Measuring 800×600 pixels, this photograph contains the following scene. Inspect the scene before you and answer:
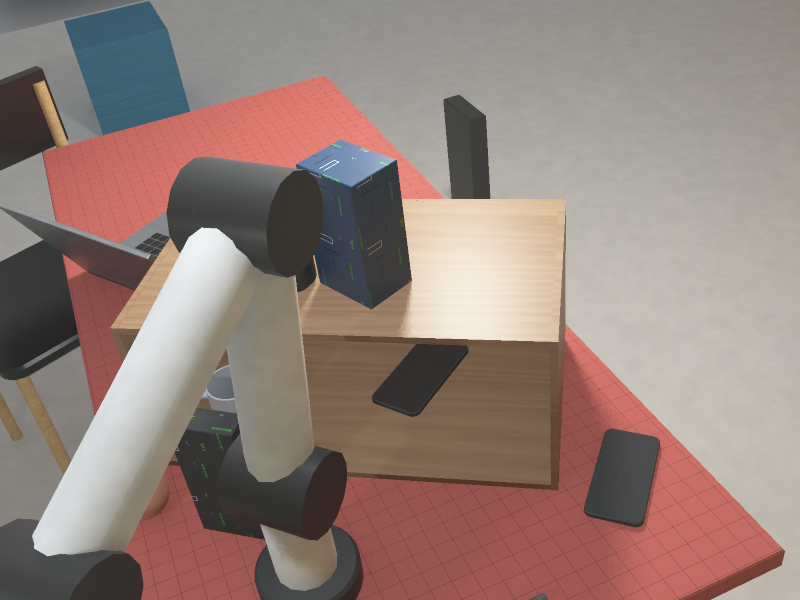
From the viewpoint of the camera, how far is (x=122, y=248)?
4.087 feet

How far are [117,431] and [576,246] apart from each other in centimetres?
211.9

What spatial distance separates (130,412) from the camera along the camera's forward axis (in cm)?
68.6

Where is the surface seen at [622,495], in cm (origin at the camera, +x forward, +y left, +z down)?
(104.5, -26.4, 23.2)

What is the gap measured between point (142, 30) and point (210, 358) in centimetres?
309.9

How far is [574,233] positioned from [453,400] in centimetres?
160.7

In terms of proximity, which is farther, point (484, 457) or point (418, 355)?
point (418, 355)

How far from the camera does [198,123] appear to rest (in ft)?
6.62

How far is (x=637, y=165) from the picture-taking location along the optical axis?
2.98 meters

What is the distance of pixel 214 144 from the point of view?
1.92 metres

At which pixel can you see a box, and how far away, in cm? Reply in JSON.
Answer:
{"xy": [360, 223], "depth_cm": 93.8}

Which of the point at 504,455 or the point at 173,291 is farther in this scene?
the point at 504,455

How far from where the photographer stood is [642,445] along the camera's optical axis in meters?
1.10

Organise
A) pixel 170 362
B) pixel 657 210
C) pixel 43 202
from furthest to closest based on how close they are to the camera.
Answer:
pixel 43 202
pixel 657 210
pixel 170 362

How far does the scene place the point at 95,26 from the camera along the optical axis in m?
3.58

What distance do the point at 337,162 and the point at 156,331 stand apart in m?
0.33

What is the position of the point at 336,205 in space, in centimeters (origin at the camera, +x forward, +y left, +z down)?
(94.5, 6.8, -10.2)

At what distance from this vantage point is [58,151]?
1.98 meters
